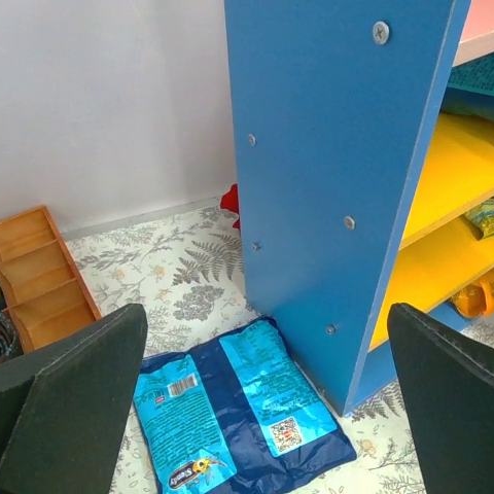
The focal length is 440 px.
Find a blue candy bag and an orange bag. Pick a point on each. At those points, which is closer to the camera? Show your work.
Blue candy bag: at (245, 434), depth ≈ 43.6 cm
Orange bag: at (487, 293), depth ≈ 52.6 cm
Comparison: 43.6 < 52.6
Closer: blue candy bag
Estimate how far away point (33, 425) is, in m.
0.078
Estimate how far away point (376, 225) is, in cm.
28.9
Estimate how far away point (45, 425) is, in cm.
8.2
